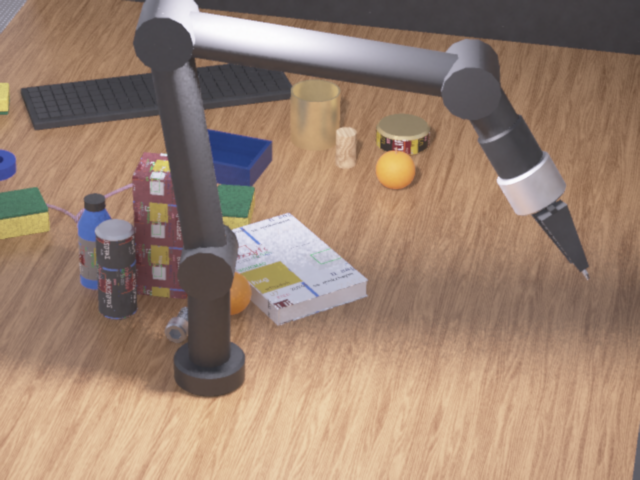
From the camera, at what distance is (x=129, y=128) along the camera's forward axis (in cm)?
328.7

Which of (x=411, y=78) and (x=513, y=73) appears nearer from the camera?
(x=411, y=78)

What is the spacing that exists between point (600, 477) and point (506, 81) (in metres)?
1.074

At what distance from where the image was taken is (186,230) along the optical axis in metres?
2.562

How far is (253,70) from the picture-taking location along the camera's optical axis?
343.3 centimetres

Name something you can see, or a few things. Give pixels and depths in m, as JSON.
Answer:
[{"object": "mug", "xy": [314, 114], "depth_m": 3.202}, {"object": "bolt", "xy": [178, 327], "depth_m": 2.754}]

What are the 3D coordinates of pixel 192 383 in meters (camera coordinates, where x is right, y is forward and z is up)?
(-0.165, 2.657, -0.185)

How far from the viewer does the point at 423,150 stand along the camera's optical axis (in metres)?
3.231

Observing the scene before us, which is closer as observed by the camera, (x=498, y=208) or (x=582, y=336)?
(x=582, y=336)

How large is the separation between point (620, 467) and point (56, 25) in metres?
1.496

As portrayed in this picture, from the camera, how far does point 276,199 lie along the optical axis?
10.181 ft

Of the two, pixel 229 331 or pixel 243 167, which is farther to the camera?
pixel 243 167

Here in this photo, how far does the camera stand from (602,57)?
353.7 centimetres

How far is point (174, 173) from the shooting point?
2.522m

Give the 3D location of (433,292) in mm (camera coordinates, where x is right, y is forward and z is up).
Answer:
(159, 2889, -74)

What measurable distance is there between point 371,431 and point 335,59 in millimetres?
487

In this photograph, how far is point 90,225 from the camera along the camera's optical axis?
2.832 metres

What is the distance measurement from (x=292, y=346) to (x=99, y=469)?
0.361 meters
